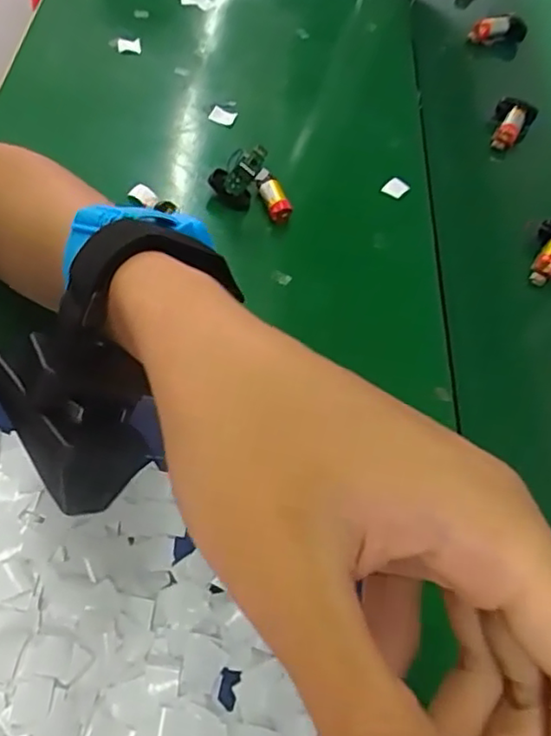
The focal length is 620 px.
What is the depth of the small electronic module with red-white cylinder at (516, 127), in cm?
52.6
